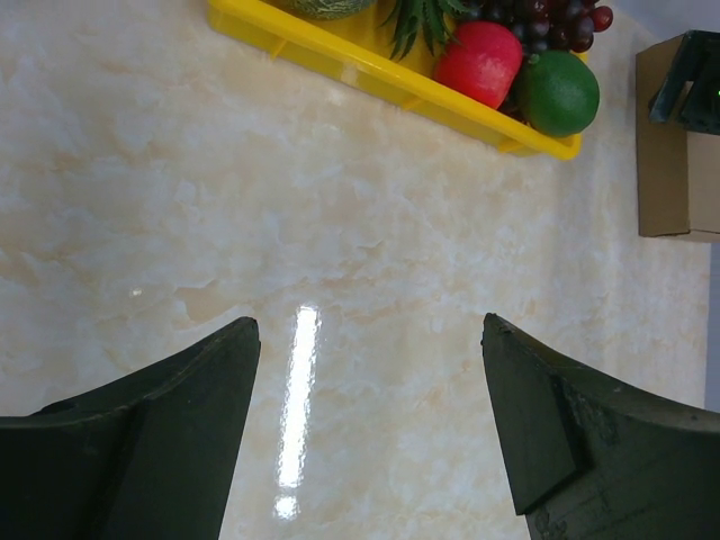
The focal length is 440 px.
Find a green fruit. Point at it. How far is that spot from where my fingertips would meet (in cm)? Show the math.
Where the fingertips would meet: pixel (368, 327), depth ≈ 14.9 cm
Green fruit: pixel (558, 90), depth ≈ 36.7 cm
Ahead = object depth − fingertip depth = 36.7 − 14.9 = 21.8 cm
Right of the fingertips ≈ 16.1 cm
Down from the fingertips ≈ -17.1 cm
Total distance = √(ahead² + right² + down²) = √(21.8² + 16.1² + (-17.1)²) = 32.0 cm
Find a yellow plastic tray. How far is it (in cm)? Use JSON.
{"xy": [349, 50], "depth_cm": 31.1}
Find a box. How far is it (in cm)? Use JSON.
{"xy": [678, 160], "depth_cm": 55.7}
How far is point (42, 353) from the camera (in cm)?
27.0
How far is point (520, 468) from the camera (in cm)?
11.0
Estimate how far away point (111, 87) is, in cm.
29.2
